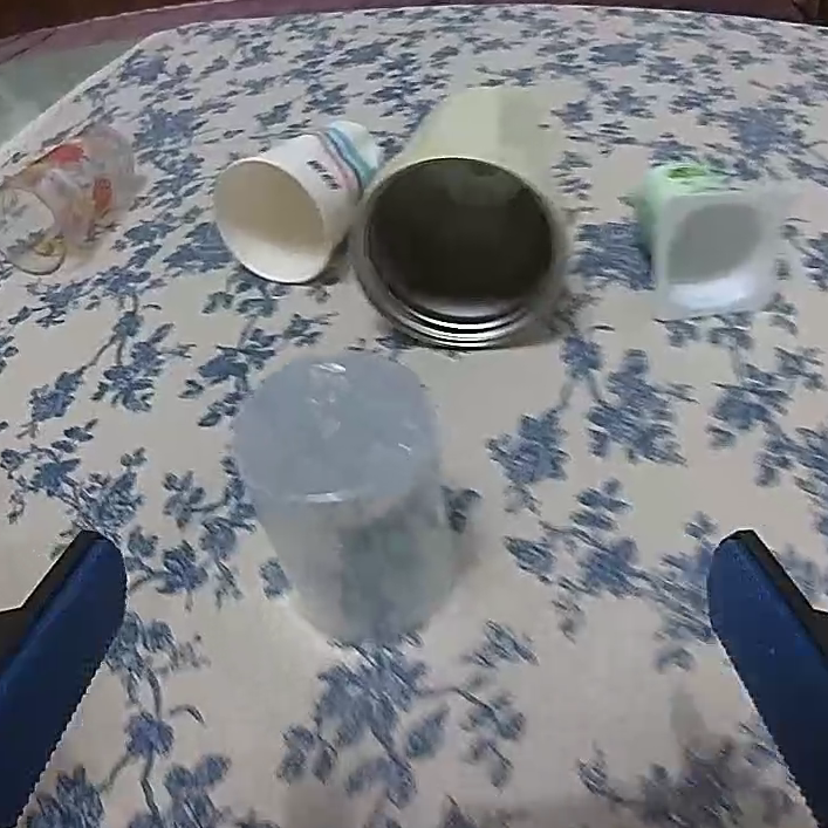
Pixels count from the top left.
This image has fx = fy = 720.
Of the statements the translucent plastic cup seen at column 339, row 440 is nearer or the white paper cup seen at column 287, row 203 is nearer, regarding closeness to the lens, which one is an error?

the white paper cup is nearer

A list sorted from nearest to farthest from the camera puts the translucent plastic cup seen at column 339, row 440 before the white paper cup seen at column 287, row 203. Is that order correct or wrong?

correct

